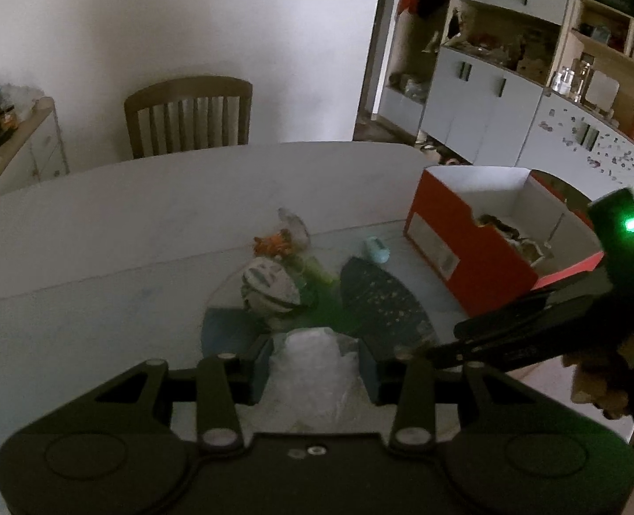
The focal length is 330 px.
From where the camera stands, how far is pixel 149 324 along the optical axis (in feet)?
0.98

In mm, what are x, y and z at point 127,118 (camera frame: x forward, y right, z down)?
(875, -618, -458)

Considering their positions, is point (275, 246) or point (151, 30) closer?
point (275, 246)

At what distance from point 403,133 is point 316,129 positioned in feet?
5.52

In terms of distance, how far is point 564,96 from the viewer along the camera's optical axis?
136.7cm

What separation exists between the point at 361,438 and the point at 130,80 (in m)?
1.27

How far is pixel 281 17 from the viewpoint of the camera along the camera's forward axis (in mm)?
981

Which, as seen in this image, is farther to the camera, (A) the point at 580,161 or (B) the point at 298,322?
(A) the point at 580,161

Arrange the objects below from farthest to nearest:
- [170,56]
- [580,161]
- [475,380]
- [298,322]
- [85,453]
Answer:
[580,161] > [170,56] > [298,322] > [475,380] > [85,453]

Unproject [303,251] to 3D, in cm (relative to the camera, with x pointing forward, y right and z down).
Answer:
(39.3, -1.6, -0.8)

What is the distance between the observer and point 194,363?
0.908ft

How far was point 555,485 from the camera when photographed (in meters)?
0.04

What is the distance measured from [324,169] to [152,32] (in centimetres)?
88.1

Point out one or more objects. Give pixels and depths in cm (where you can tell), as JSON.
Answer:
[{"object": "red shoebox", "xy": [466, 248], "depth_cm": 35.1}, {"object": "white worktop", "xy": [105, 230], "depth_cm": 39.4}, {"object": "crumpled clear plastic bag", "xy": [314, 364]}]

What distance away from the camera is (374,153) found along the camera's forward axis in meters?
0.66

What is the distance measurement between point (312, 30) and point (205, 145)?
61.7 cm

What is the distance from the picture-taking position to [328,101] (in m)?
1.32

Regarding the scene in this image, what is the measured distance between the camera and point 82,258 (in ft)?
1.15
